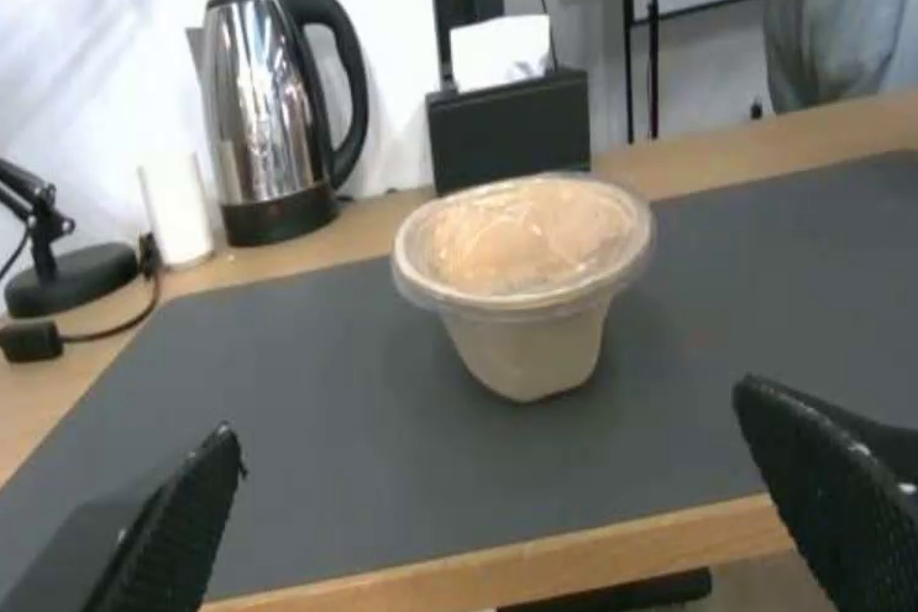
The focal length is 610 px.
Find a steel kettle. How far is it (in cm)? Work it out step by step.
Position in the image: (282, 165)
Edges: (205, 115), (366, 94)
Size in pixels = √((366 − 205)² + (115 − 94)²) = 162 px
Real size ≈ 19.6 cm
Distance from the camera = focal length × real size ÷ size in pixels = 610 × 19.6 ÷ 162 = 73.8 cm
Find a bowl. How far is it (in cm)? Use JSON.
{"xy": [525, 261], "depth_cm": 41.3}
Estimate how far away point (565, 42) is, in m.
2.811
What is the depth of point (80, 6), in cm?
79.0
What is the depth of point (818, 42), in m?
1.145
